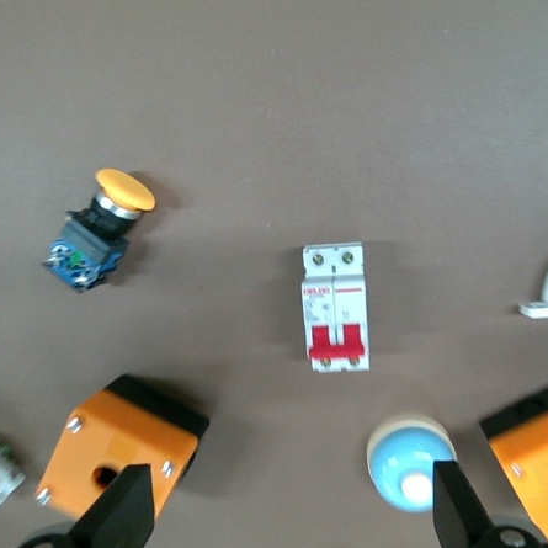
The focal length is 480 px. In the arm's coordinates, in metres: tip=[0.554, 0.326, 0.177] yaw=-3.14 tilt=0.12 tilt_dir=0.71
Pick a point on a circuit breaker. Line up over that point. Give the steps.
Circuit breaker: at (334, 286)
Where the gripper would land: (321, 361)
Error right in the image ≈ 0.008 m
Error up in the image ≈ 0.045 m
Image right, in the arm's axes = (cos(yaw), sin(yaw)) = (cos(-3.14), sin(-3.14)) = (-1.000, -0.002)
Image up, in the arm's axes = (-sin(yaw), cos(yaw)) = (0.002, -1.000)
Move = error right × image right + error up × image up = 0.008 × (-1.000, -0.002) + 0.045 × (0.002, -1.000) = (-0.008, -0.045) m
Goal = tip + move = (0.554, 0.326) + (-0.008, -0.045) = (0.546, 0.281) m
Distance to move = √((-0.008)² + (-0.045)²) = 0.046 m
Already lined up (within 0.02 m)? 0.046 ≥ 0.02, so no
